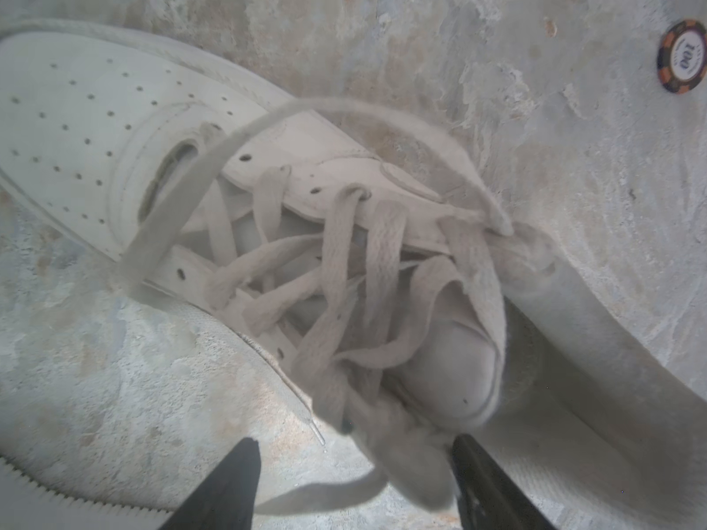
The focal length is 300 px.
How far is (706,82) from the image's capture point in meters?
0.205

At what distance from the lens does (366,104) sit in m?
0.163

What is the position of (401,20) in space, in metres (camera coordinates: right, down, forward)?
(0.025, -0.120, 0.161)

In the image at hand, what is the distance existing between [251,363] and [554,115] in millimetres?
230

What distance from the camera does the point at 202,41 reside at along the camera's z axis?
0.472 ft

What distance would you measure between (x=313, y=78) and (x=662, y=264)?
27.3cm

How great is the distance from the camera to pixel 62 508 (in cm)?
15.7

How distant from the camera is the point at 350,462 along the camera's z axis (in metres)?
0.189

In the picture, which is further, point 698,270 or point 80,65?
point 698,270

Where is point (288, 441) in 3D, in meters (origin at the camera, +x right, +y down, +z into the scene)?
(-0.040, 0.102, 0.179)

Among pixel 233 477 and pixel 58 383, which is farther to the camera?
pixel 58 383

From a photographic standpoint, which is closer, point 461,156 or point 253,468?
point 253,468

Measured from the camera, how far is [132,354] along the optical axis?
156 mm

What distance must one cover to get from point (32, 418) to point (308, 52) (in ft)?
0.739

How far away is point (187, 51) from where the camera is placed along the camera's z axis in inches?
5.42

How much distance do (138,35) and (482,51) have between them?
0.562 ft

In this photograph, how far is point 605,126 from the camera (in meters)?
0.194

